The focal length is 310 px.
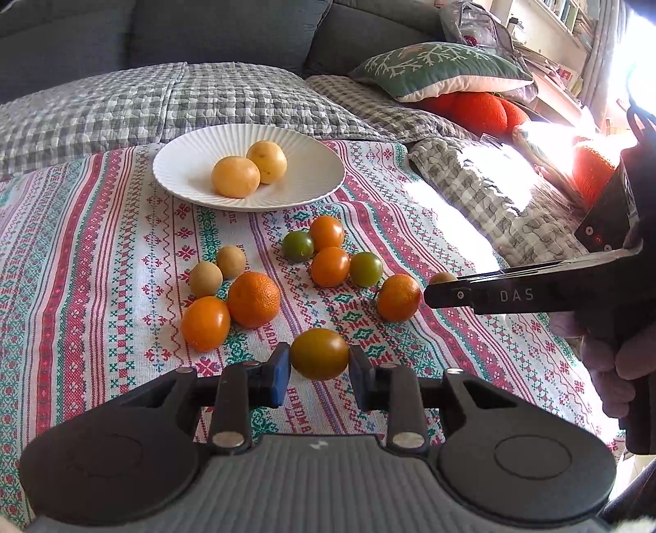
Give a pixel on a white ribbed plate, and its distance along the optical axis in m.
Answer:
(312, 164), 0.349 m

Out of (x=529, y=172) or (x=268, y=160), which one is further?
(x=529, y=172)

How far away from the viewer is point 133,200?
0.896ft

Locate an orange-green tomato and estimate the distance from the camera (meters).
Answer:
[320, 354], 0.140 meters

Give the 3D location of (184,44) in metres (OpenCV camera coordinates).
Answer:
(-0.381, -0.669, 0.610)

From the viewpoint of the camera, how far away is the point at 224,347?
198mm

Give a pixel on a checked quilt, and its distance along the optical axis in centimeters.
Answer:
[123,107], 33.8 centimeters

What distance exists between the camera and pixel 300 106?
44.2cm

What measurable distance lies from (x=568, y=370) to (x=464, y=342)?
140 millimetres

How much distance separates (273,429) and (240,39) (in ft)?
3.066

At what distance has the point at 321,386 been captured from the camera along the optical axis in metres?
0.192

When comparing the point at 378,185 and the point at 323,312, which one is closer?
the point at 323,312

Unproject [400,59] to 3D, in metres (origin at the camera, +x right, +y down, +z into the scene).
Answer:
(0.185, -0.501, 0.542)

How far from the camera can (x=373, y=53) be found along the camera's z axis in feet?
2.532

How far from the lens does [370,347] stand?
0.217 m

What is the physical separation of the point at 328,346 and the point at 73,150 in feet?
1.482

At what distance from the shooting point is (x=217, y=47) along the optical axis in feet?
2.119

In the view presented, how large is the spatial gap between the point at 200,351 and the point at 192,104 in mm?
392

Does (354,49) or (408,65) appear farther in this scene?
(354,49)

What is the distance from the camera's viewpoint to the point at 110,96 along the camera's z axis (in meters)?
0.342
